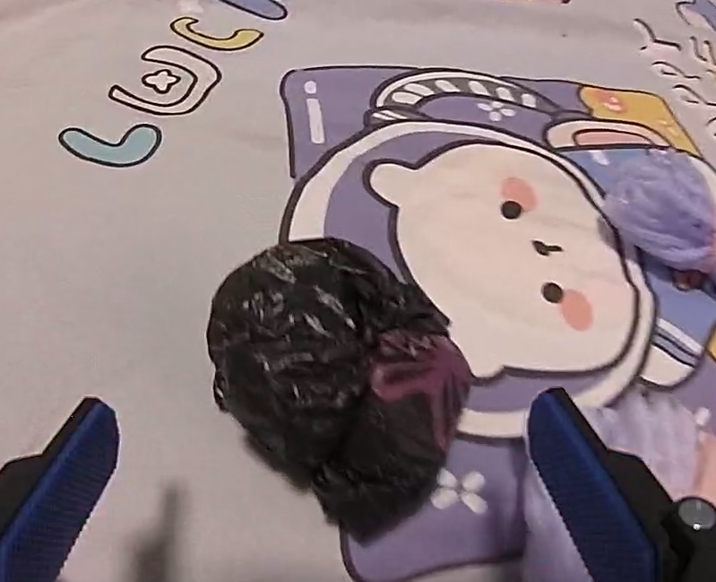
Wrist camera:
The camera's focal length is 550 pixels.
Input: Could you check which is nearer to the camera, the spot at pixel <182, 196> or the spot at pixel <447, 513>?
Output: spot at pixel <447, 513>
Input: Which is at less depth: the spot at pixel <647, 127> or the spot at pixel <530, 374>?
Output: spot at pixel <530, 374>
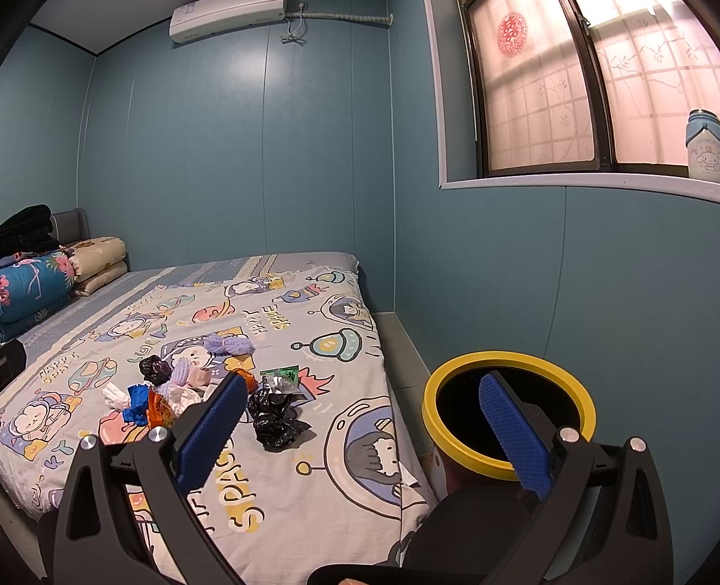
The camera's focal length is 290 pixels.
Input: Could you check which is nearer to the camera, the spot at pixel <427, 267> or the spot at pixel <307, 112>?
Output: spot at pixel <427, 267>
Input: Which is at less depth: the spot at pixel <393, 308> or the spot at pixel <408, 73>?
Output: spot at pixel <408, 73>
